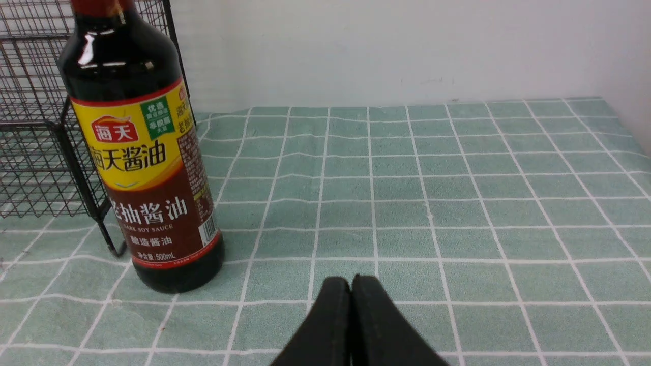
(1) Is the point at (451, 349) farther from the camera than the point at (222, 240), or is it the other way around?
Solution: point at (222, 240)
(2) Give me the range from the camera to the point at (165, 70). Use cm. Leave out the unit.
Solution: 25
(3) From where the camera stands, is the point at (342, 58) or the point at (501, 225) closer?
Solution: point at (501, 225)
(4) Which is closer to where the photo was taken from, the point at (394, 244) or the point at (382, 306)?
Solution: point at (382, 306)
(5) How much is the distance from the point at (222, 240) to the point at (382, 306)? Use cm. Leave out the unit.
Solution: 27
